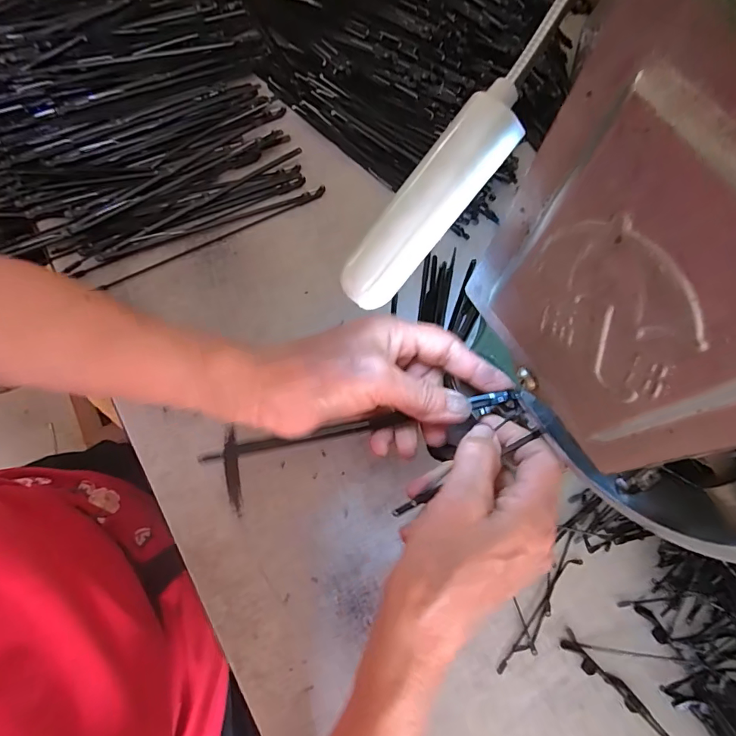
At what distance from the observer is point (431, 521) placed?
0.205 meters

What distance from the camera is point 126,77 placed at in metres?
0.381

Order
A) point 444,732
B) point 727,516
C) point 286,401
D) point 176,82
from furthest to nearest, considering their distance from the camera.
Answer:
point 176,82, point 444,732, point 286,401, point 727,516

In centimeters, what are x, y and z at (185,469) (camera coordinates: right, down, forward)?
(-12.3, 6.8, 29.8)

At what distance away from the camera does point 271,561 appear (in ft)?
0.930

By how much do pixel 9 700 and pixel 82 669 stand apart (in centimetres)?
4.0

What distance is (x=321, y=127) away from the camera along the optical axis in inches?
15.54

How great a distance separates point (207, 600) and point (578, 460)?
23.2 cm

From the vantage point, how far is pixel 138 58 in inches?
15.26

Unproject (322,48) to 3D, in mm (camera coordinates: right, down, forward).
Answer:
(-42, -294, 407)

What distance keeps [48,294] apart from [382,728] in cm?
26.5

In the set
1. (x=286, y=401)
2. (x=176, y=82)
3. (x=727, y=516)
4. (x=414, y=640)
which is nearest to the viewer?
(x=727, y=516)

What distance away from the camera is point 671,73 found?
0.266ft

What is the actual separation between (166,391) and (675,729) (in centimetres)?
35.2

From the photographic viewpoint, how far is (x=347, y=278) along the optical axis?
0.164m

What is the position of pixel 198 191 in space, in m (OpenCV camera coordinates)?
(-0.140, -0.145, 0.364)

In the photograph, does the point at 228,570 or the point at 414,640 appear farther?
the point at 228,570

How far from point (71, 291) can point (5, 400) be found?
3.233 ft

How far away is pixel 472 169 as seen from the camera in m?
0.152

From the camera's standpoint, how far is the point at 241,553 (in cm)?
28.4

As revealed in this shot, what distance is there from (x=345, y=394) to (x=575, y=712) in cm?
23.6

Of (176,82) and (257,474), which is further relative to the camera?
(176,82)
